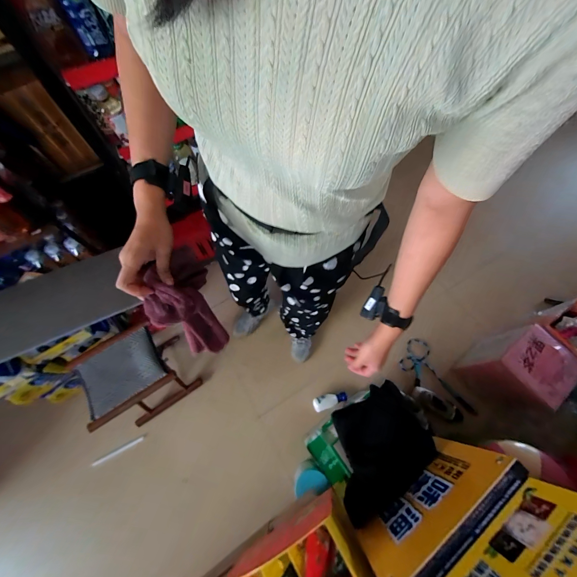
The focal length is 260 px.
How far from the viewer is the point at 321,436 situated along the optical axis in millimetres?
1004

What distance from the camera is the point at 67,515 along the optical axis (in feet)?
3.234

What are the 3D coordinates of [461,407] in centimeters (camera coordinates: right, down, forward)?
(80.5, 55.1, 122.6)

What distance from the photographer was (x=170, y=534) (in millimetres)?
1010

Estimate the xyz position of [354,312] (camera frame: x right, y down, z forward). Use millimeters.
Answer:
(335, 123, 1353)

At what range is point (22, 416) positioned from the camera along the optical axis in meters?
1.126

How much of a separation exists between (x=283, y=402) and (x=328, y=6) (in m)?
1.330

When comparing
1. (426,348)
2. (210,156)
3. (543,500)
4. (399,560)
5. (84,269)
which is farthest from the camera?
(426,348)

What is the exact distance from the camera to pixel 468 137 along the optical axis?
25.1 cm

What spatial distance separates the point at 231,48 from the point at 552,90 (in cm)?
22.4

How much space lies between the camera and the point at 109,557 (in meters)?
0.941

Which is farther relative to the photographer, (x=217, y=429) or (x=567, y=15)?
(x=217, y=429)

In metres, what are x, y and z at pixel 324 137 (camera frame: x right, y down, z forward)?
(0.029, -0.121, 0.212)

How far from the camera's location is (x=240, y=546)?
3.261 ft

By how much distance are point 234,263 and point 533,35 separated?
0.626 m

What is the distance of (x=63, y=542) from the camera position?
942 mm

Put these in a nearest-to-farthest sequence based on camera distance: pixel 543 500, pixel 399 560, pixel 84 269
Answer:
pixel 543 500, pixel 399 560, pixel 84 269

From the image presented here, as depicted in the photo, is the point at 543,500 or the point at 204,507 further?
the point at 204,507

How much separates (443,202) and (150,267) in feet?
1.459

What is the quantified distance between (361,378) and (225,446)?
685 millimetres

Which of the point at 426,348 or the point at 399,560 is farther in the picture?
the point at 426,348

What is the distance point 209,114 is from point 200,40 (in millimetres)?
50

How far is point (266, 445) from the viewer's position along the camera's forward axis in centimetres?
118.7
